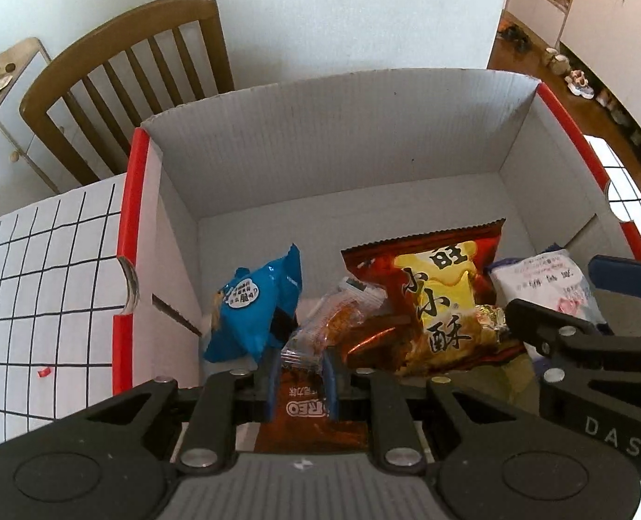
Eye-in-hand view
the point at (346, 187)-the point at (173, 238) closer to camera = the point at (173, 238)
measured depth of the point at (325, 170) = 25.5cm
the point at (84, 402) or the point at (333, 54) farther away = the point at (333, 54)
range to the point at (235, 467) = 5.5cm
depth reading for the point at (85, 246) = 27.2cm
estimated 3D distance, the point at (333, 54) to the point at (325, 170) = 81.1cm
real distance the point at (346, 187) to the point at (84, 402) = 27.4cm
